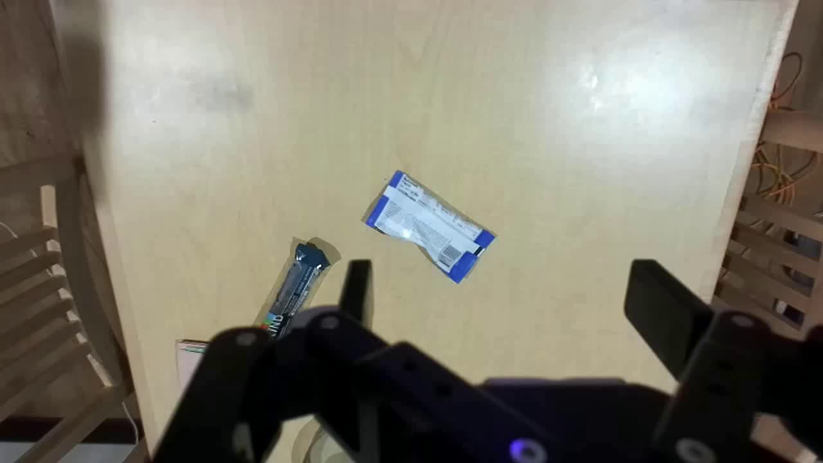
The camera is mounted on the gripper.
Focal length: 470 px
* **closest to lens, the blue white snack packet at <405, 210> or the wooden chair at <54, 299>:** The blue white snack packet
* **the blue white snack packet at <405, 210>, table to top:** 24 millimeters
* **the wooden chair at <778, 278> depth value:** 593 millimeters
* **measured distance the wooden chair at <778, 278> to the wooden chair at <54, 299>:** 1103 millimeters
